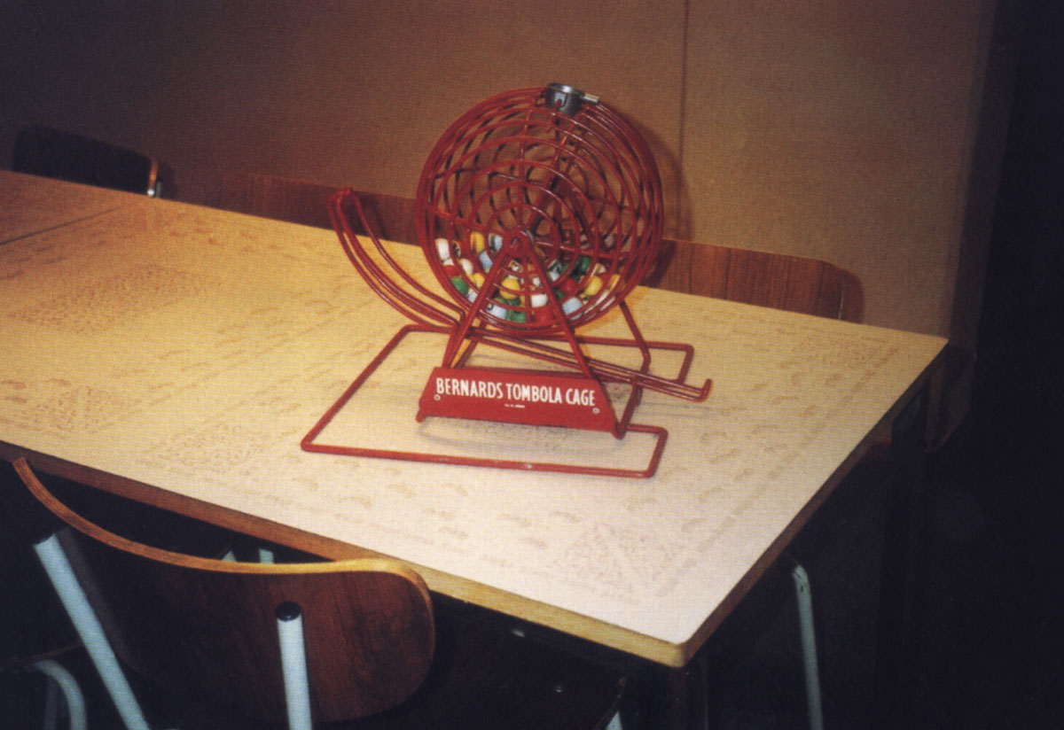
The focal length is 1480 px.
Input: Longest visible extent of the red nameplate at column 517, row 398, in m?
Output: Roughly 0.22 m.
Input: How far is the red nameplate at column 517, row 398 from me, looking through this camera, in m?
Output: 1.72 m, roughly.
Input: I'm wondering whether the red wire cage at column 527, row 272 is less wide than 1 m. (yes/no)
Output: yes
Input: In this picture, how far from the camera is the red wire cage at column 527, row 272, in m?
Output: Roughly 1.67 m.
